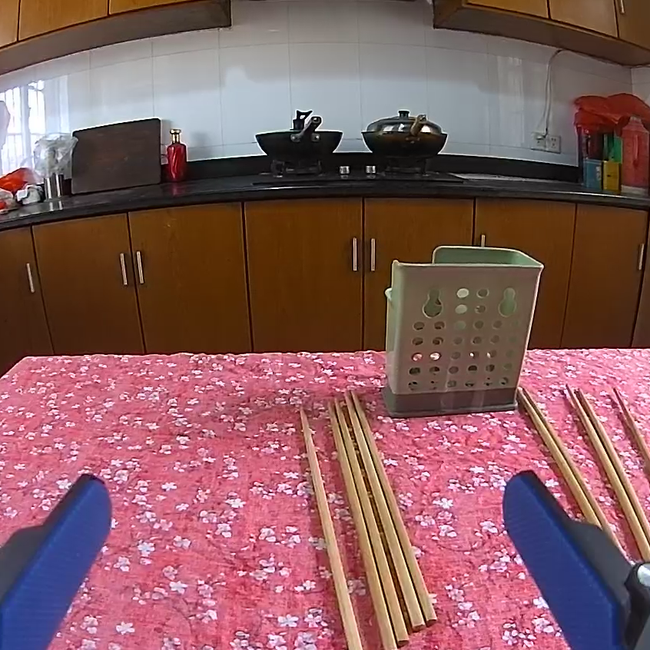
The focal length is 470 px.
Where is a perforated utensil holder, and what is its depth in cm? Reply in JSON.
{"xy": [459, 309], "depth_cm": 38.5}
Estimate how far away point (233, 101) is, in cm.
179.9
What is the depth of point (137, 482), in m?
0.337
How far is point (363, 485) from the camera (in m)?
0.331
